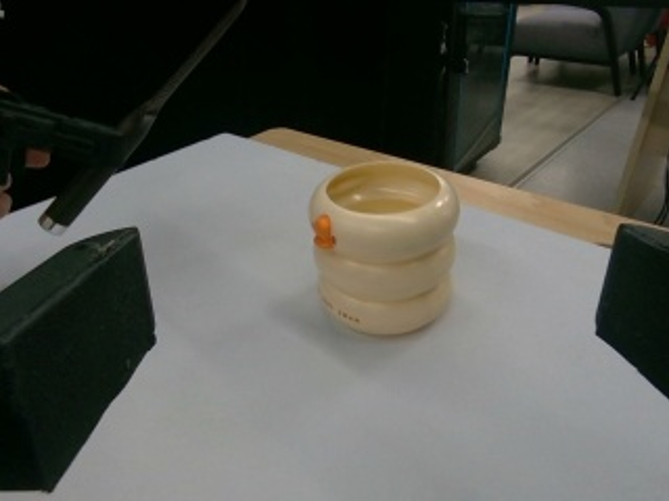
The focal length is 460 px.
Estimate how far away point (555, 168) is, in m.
2.115
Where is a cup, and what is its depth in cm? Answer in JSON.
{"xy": [383, 247], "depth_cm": 28.1}
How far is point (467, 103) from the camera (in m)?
1.753
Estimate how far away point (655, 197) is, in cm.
177.1
